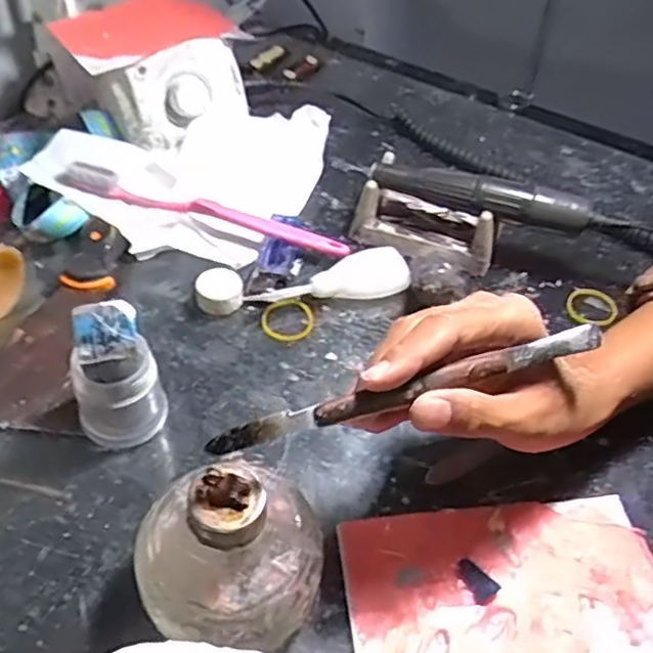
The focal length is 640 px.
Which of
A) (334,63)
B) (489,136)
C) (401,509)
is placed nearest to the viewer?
(401,509)

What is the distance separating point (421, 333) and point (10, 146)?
1.310 ft

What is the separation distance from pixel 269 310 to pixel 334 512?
14.2 cm

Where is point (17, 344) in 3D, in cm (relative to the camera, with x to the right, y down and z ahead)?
(-17.9, 1.0, 36.8)

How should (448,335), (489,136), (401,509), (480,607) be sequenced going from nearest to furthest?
1. (448,335)
2. (480,607)
3. (401,509)
4. (489,136)

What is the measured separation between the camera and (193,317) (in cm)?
40.0

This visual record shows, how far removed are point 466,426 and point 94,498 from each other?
0.186 m

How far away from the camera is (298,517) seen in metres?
0.264

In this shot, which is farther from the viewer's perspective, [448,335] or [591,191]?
[591,191]

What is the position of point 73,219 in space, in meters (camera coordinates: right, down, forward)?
(-0.165, -0.070, 0.415)

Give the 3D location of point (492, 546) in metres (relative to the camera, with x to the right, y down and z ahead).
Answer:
(0.079, 0.105, 0.303)

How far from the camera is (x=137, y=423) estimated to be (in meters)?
0.324

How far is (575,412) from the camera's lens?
0.291 metres

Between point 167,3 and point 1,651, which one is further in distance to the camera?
point 167,3

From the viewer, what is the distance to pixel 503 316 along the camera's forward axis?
10.31 inches

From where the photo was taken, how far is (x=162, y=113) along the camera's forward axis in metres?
0.474

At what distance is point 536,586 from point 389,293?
0.636 ft

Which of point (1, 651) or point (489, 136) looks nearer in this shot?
point (1, 651)

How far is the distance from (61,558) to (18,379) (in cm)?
10.9

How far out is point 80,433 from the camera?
1.100ft

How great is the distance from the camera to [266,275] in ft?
1.345

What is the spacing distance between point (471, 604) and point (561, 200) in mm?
257

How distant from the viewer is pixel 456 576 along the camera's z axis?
0.291 meters
